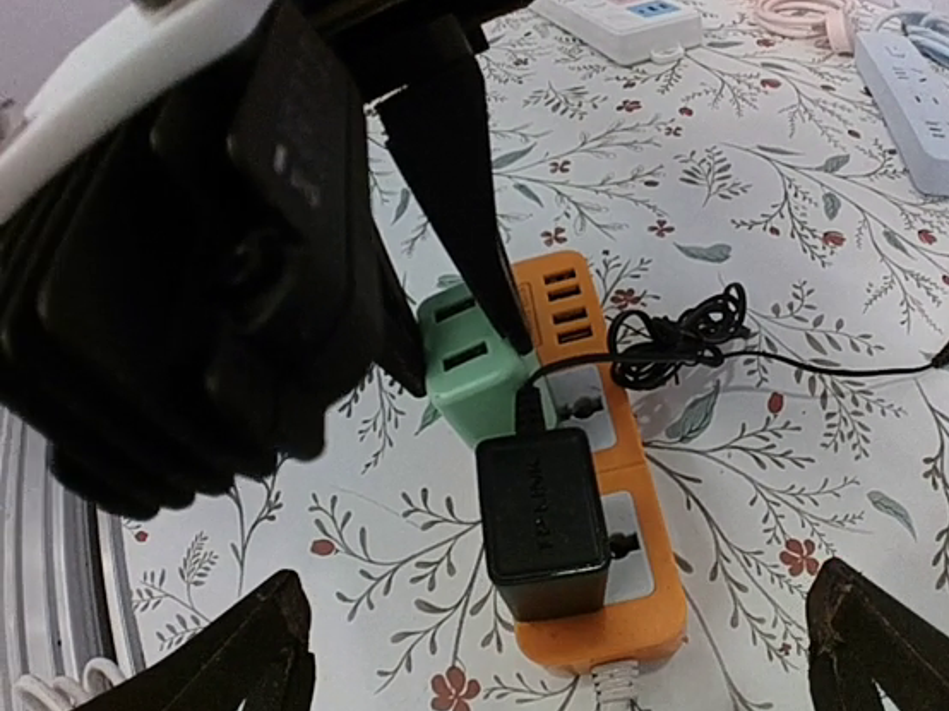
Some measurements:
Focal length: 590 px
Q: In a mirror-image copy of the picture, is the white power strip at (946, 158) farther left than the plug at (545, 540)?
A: yes
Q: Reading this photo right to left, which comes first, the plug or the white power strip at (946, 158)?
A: the white power strip
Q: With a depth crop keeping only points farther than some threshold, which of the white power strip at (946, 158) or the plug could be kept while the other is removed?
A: the white power strip
